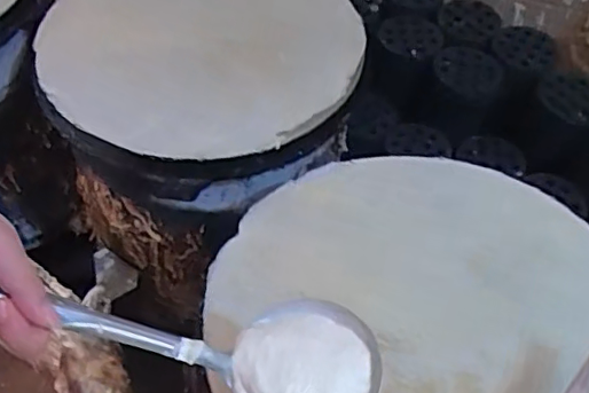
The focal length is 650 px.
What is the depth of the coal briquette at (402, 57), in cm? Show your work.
Opposite edges: (421, 17), (382, 93)
Physical size ≈ 13.6 cm
Apparent size = √((421 - 382)² + (93 - 17)²) = 85 px
Distance = focal length × physical size / apparent size = 650 × 13.6 / 85 = 104.0 cm
